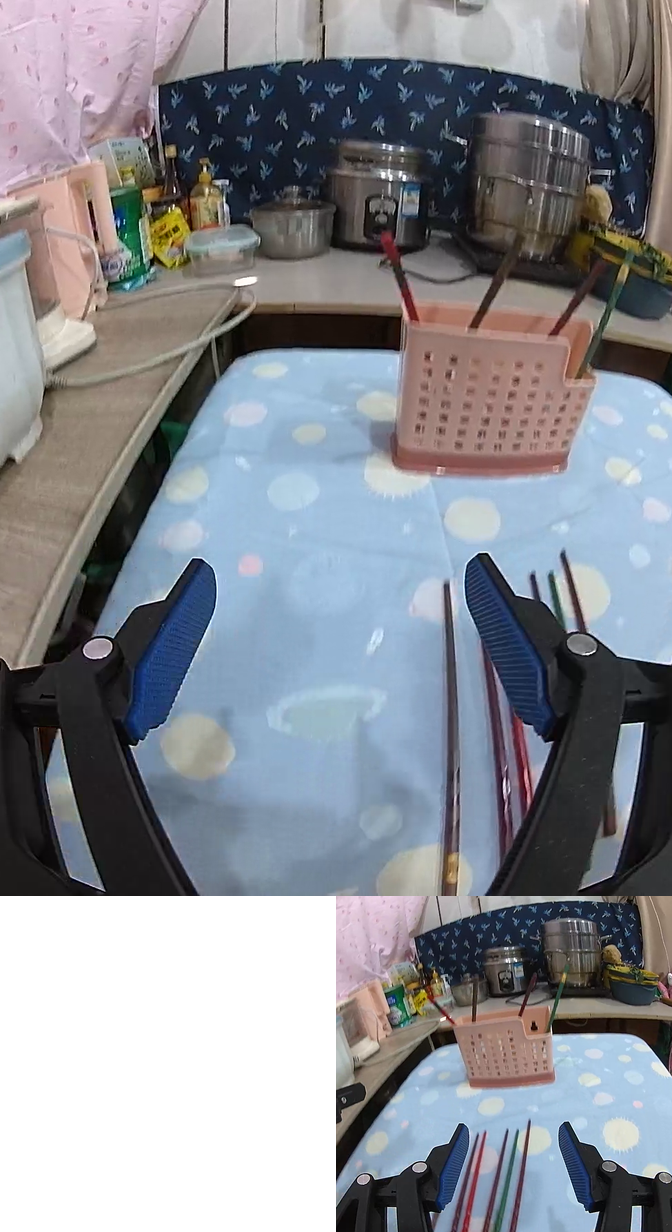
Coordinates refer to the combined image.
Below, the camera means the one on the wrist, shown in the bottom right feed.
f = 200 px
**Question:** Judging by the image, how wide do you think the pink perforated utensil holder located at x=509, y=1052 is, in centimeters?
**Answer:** 18.2 centimetres

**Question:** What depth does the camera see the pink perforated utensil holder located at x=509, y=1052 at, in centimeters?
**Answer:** 37.2 centimetres

